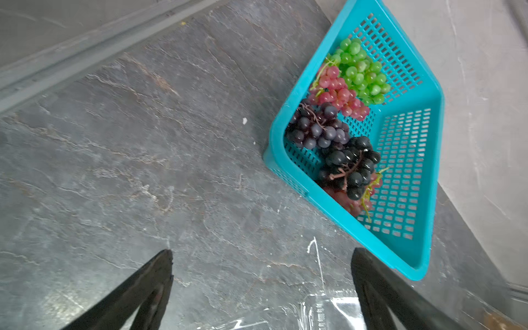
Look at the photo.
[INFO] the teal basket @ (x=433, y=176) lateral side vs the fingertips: Right
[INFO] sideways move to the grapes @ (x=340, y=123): 0.112 m to the right
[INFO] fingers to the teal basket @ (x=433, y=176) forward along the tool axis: 0.176 m
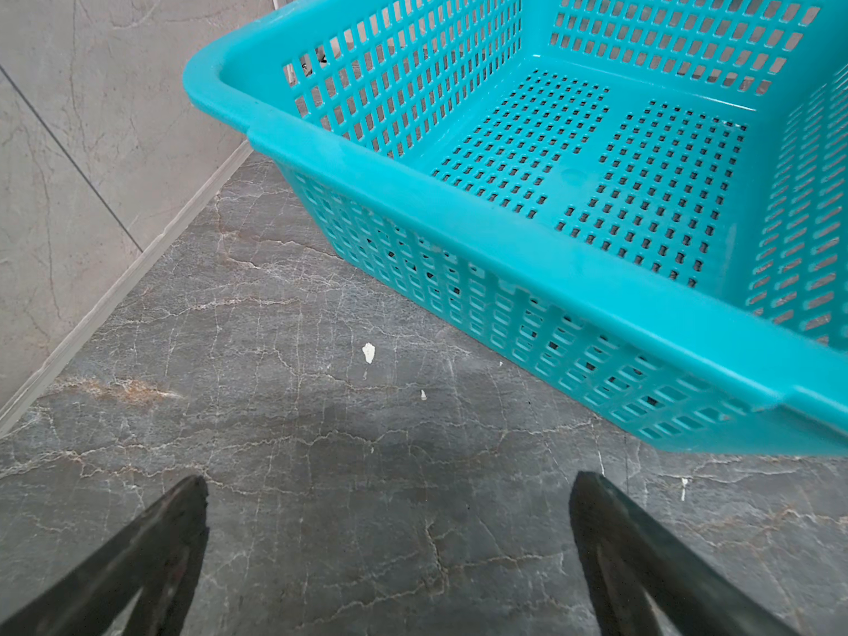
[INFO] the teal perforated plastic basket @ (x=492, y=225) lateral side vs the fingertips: Right
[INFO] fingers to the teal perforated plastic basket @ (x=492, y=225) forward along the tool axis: 0.021 m
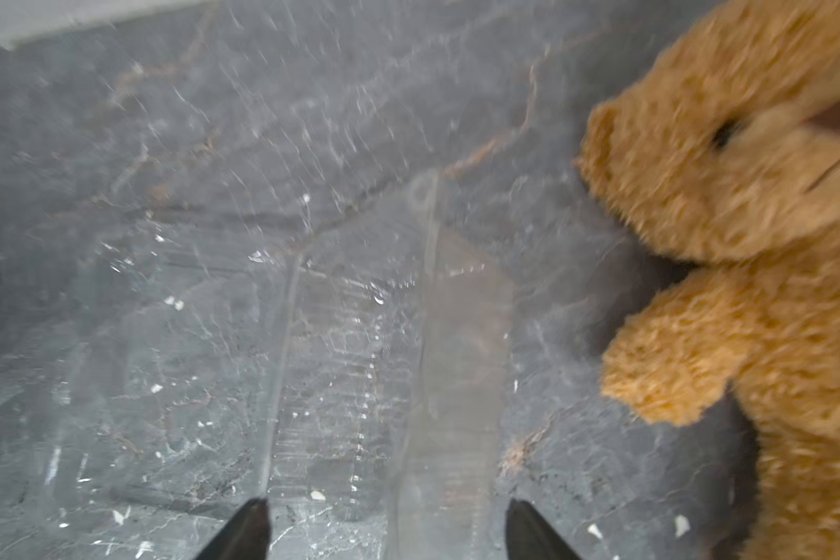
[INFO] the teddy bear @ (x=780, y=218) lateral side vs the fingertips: Right
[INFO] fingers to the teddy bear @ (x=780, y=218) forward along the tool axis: 0.075 m
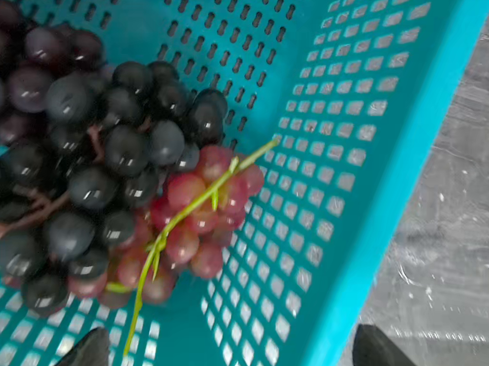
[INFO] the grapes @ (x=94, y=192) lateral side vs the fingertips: Left
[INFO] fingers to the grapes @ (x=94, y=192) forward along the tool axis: 0.048 m
